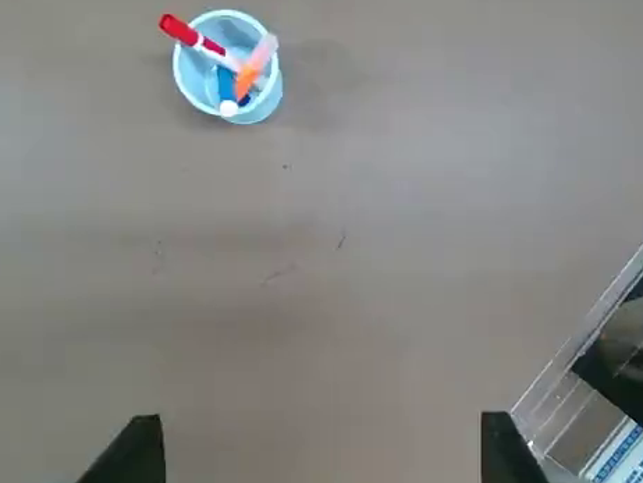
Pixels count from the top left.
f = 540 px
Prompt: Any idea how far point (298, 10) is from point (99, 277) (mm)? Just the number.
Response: 353

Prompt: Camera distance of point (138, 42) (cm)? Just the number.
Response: 56.7

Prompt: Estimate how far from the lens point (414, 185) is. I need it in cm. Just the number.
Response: 56.7

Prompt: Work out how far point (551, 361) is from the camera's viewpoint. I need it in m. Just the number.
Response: 0.578

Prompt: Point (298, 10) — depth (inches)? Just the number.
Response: 21.9

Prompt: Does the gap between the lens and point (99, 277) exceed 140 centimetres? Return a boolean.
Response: False

